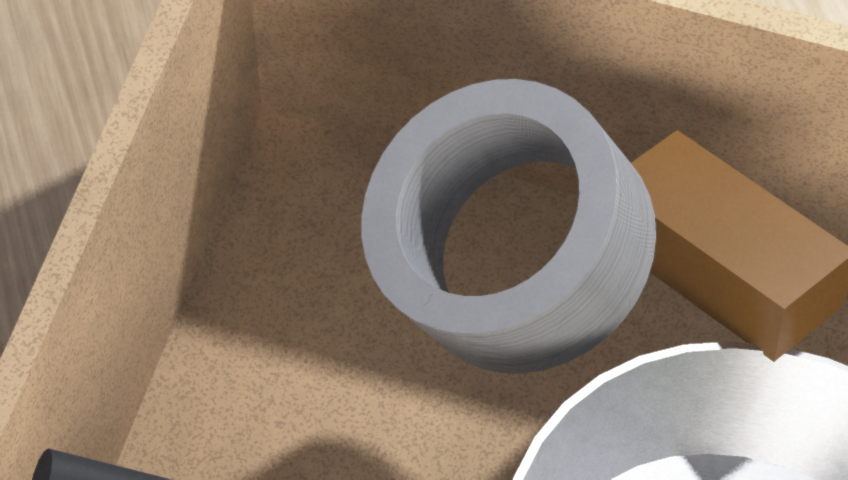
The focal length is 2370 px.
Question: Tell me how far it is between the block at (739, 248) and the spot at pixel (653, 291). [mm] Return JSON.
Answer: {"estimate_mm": 160}

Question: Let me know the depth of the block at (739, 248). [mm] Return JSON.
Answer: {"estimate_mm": 925}

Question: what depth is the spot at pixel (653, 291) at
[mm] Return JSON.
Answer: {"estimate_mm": 1083}

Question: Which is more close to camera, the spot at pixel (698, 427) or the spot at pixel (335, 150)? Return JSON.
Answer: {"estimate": "spot at pixel (698, 427)"}

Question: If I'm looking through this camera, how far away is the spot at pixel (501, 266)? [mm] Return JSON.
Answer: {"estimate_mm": 1089}

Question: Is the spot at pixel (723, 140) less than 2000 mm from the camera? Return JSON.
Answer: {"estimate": true}

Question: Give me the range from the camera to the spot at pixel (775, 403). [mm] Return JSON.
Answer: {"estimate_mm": 940}

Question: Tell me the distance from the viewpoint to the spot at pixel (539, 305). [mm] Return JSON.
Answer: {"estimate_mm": 885}

